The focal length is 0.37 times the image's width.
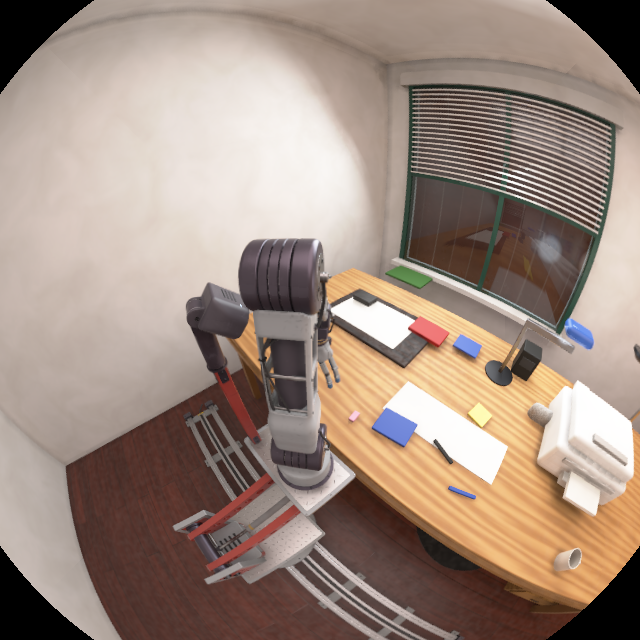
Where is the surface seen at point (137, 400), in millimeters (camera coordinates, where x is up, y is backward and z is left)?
(-657, -1444, 1488)

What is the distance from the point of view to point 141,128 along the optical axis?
731 millimetres

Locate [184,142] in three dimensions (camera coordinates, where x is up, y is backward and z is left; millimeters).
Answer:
(1056, -959, 806)

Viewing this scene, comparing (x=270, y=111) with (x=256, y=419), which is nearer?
(x=270, y=111)

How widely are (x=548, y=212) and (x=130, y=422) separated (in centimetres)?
396.5

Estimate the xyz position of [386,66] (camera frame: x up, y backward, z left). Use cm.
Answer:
(275.9, -141.5, -72.4)

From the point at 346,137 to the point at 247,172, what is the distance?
3.397 feet

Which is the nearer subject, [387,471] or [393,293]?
[387,471]

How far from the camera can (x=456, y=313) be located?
2367 mm

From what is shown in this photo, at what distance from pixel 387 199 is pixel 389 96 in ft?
4.17

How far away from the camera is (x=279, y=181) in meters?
1.53

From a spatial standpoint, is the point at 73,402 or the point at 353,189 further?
the point at 353,189

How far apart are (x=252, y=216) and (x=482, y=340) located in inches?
70.18

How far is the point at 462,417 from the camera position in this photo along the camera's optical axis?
2.833 ft

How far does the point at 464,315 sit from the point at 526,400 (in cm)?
158.9

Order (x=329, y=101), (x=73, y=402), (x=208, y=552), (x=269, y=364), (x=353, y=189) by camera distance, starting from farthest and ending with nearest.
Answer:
(x=353, y=189), (x=329, y=101), (x=73, y=402), (x=208, y=552), (x=269, y=364)

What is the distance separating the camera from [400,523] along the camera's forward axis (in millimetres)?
1016

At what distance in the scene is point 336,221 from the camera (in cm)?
210.7

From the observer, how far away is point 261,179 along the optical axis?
143.4 cm

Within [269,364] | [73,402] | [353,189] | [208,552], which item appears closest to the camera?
[269,364]

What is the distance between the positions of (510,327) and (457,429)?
178.3cm

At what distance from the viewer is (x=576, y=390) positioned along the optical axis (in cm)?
60.0

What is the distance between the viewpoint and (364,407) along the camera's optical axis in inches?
37.98
